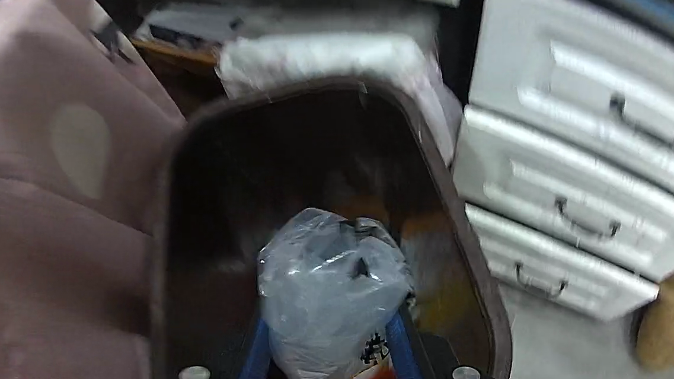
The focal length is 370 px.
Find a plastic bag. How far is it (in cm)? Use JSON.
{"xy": [332, 277], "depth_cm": 10.5}
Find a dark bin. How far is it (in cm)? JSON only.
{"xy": [353, 149], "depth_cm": 35.2}
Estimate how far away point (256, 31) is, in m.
0.530
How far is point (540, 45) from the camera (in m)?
0.292
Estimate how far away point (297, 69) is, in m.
0.445
